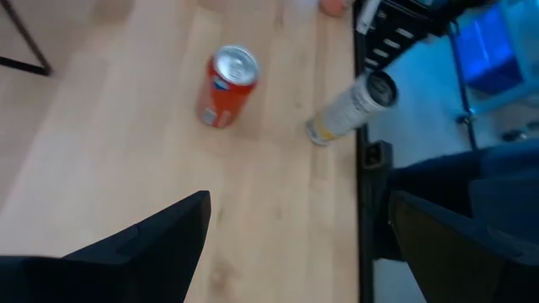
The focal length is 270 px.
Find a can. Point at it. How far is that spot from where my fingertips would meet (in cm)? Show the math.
Where the fingertips would meet: at (297, 202), depth ≈ 11.0 cm
Can: at (231, 80), depth ≈ 31.4 cm
Ahead = object depth - fingertip depth = 31.4 - 11.0 = 20.4 cm
Right of the fingertips ≈ -5.7 cm
Down from the fingertips ≈ -10.4 cm
Total distance = √(ahead² + right² + down²) = √(20.4² + (-5.7)² + (-10.4)²) = 23.6 cm
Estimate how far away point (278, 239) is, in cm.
40.3
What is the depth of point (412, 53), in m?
2.085
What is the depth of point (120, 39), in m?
0.405
